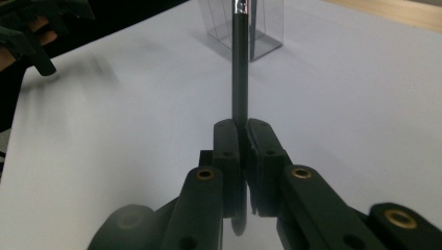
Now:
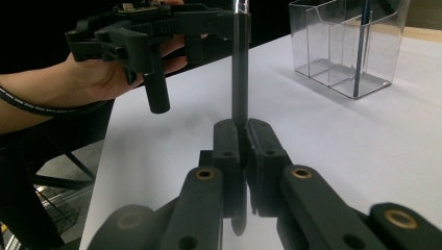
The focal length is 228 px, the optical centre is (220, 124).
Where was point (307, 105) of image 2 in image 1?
[211, 70]
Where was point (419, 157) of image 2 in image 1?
[285, 113]
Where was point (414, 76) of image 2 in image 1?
[302, 37]
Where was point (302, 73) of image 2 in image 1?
[213, 36]
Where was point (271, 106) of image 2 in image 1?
[180, 73]
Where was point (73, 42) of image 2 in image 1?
moved
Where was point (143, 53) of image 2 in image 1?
moved
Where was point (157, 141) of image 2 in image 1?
[69, 117]
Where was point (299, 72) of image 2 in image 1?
[211, 35]
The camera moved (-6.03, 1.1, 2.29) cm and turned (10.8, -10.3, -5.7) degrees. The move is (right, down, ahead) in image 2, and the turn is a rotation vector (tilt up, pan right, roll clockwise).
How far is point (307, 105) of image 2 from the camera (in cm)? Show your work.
Match in image 1: (211, 70)
Lens distortion: small
Corrected for the turn = (211, 70) rotated by (-10.8, 10.3, 5.7) degrees = (255, 115)
Disparity in x = 255 - 307 = -52 px
Pixels from centre = 255 - 220 = 35 px
Depth = (focal length × move right - pixels from centre × move ahead) / disparity = (228 × (-6.03) - 35 × 2.29) / (-52) = (-1374.84 - 80.15) / (-52) = -1454.99 / (-52) = 28.0 cm
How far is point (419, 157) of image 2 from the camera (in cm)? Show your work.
Match in image 1: (285, 113)
Lens distortion: small
Corrected for the turn = (285, 113) rotated by (-10.8, 10.3, 5.7) degrees = (332, 166)
Disparity in x = 332 - 419 = -87 px
Pixels from centre = 332 - 220 = 112 px
Depth = (focal length × move right - pixels from centre × move ahead) / disparity = (228 × (-6.03) - 112 × 2.29) / (-87) = (-1374.84 - 256.48) / (-87) = -1631.32 / (-87) = 18.8 cm
